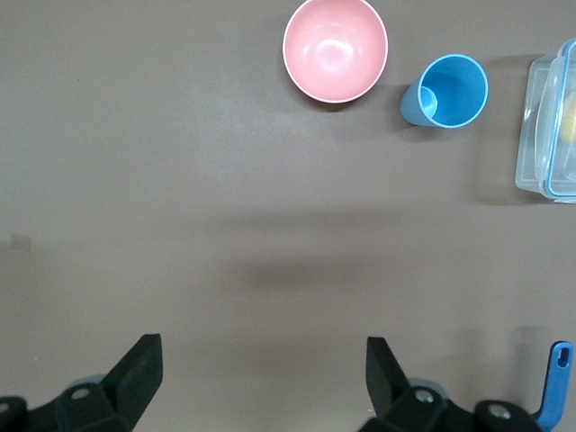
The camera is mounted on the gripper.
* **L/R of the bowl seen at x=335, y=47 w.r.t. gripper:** right
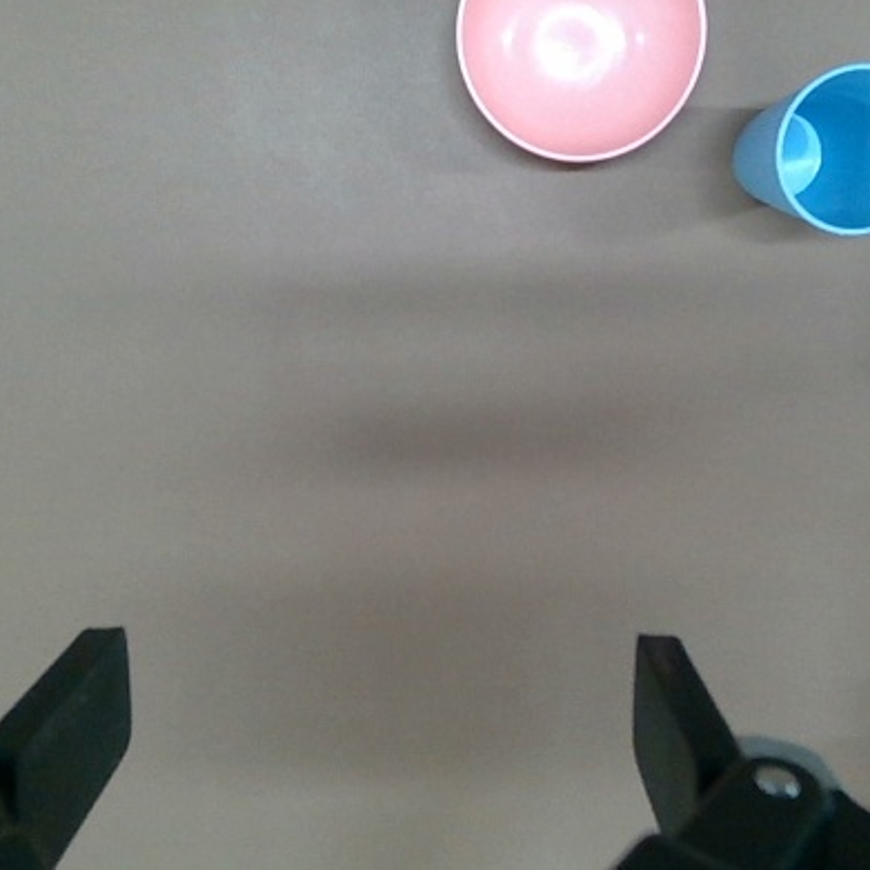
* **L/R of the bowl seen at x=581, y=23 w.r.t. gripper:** right
